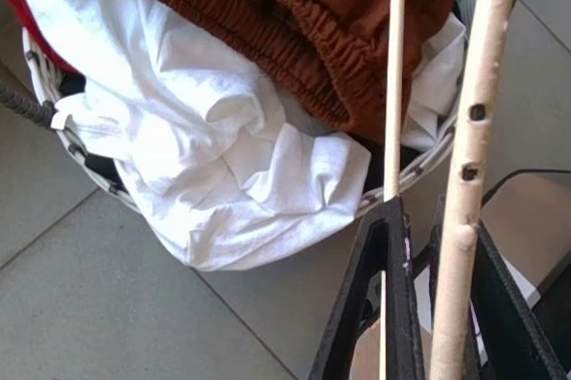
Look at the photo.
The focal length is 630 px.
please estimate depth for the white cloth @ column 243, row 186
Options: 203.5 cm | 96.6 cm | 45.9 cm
45.9 cm
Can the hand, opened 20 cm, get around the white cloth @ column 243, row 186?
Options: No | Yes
Yes
